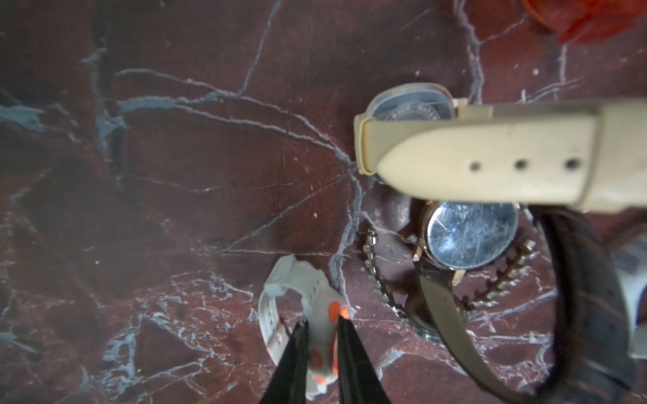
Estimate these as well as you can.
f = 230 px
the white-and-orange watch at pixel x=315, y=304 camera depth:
3.8in.
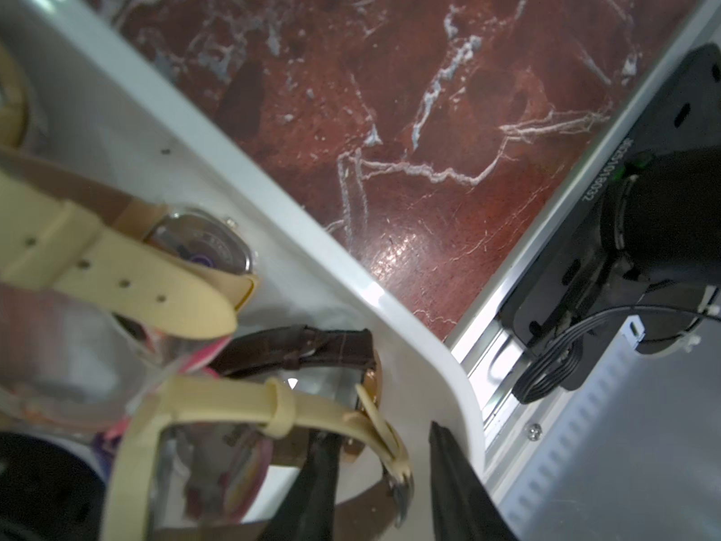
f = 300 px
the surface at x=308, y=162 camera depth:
4.9in.
